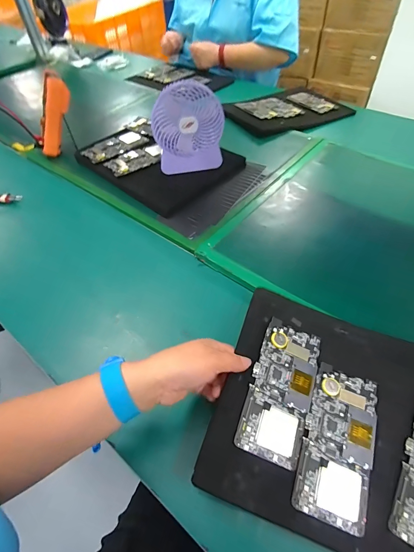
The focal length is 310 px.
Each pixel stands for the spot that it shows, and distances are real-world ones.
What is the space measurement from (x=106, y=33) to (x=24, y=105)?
62.1 centimetres

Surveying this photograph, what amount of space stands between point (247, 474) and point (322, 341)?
0.602ft

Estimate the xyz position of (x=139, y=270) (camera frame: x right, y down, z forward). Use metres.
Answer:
(-0.175, -0.015, 0.801)

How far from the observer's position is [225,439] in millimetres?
334

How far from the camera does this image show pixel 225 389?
358 millimetres

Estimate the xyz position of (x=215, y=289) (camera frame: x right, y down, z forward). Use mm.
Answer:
(22, 36, 806)

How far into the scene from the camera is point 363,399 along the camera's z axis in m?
0.364

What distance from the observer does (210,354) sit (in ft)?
1.078

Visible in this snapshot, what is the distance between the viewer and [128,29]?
1586mm

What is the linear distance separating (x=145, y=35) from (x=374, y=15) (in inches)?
45.27

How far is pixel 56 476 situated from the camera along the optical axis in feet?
2.143

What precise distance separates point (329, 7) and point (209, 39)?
568 mm

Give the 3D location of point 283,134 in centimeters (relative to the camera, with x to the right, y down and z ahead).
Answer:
(19.9, -37.1, 80.7)

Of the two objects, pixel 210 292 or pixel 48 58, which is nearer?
pixel 210 292

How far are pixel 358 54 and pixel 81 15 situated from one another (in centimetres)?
155.4

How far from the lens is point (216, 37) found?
1.063 metres

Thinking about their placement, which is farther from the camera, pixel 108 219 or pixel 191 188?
pixel 108 219

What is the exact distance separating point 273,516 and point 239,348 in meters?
0.172

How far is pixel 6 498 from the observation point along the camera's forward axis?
28.5 cm

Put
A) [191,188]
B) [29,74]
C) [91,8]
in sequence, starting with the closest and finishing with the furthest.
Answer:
[191,188] < [29,74] < [91,8]

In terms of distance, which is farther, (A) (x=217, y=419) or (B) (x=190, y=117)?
(B) (x=190, y=117)

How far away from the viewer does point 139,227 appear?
0.775 m

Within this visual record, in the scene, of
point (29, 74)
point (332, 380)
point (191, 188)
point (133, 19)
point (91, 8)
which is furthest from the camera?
point (91, 8)
